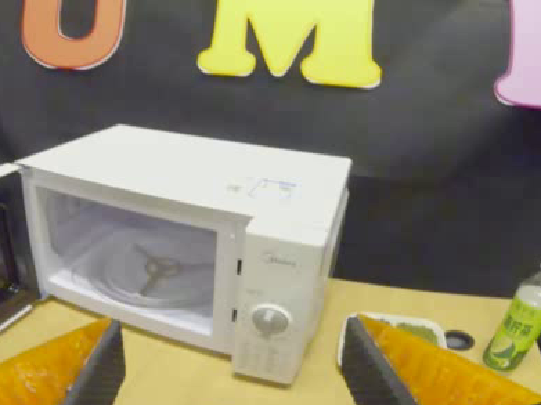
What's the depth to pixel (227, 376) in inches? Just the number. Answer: 20.2
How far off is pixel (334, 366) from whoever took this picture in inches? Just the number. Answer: 21.3
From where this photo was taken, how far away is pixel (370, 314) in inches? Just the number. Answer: 26.0
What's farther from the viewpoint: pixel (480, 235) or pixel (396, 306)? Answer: pixel (480, 235)
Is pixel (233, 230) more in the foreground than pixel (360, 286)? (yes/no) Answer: Yes.
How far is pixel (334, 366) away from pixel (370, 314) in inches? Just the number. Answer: 5.7
